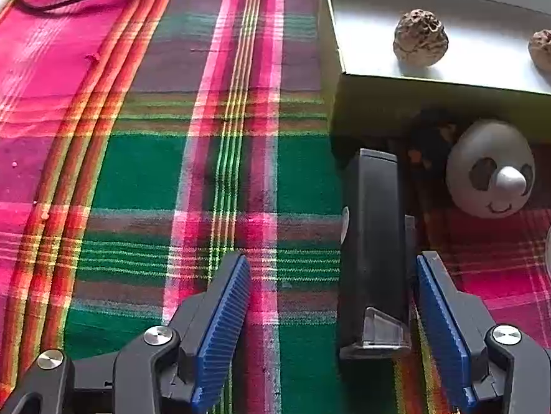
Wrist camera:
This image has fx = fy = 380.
**Quick check: width of the black stapler-like bar?
a: 2.4 cm
b: 4.0 cm
c: 10.9 cm
d: 6.6 cm**
a

**What depth would a depth sensor at the camera report for the black stapler-like bar?
a: 7.4 cm
b: 10.9 cm
c: 3.4 cm
d: 5.0 cm**
b

